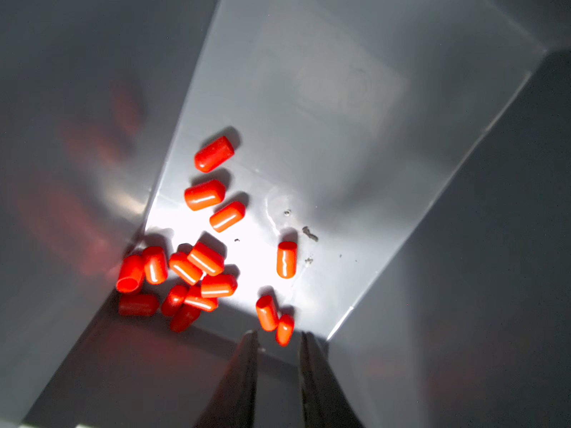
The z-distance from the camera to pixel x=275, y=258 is 134 mm.
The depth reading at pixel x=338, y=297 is 145 mm.
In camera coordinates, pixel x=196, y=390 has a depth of 129 mm.
